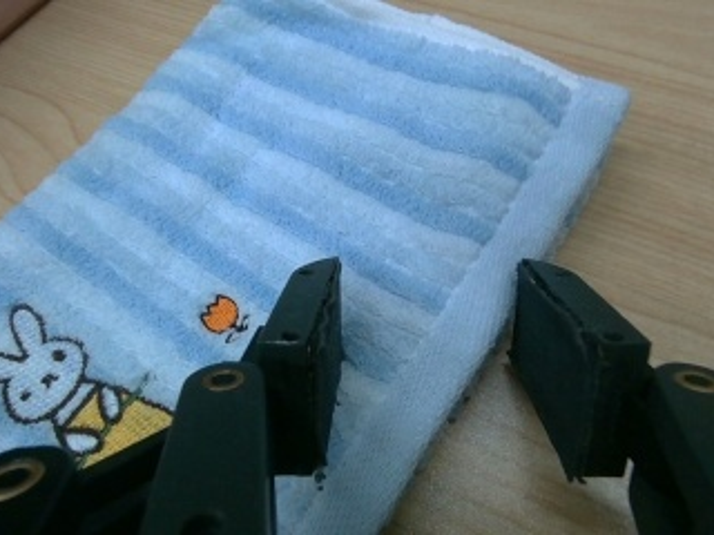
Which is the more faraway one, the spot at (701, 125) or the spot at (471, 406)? spot at (701, 125)
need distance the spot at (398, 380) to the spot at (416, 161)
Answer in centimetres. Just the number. 5.3
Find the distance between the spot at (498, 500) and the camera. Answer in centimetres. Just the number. 9.6
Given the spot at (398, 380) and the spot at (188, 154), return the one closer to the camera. spot at (398, 380)
